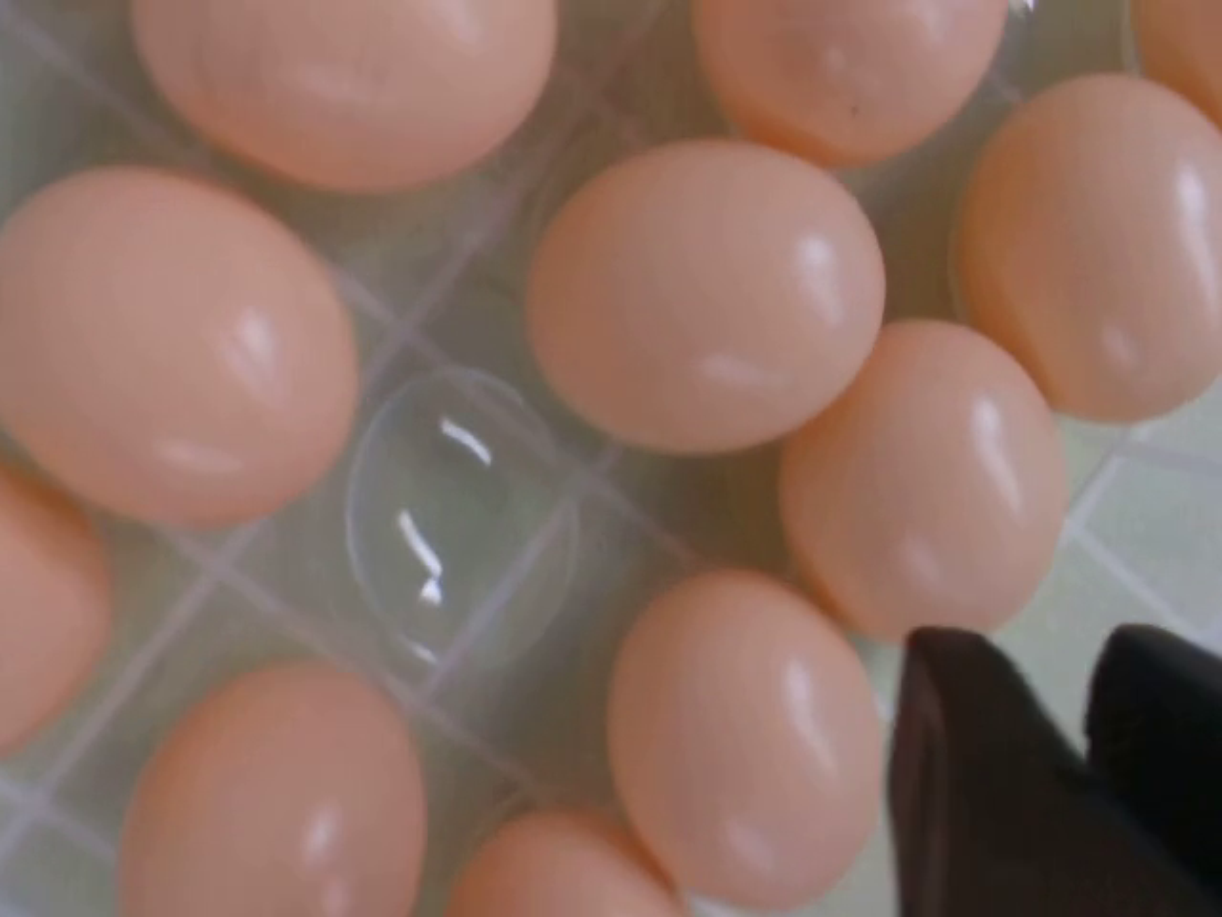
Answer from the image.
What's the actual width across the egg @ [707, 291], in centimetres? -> around 5.4 centimetres
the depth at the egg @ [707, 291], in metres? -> around 0.164 metres
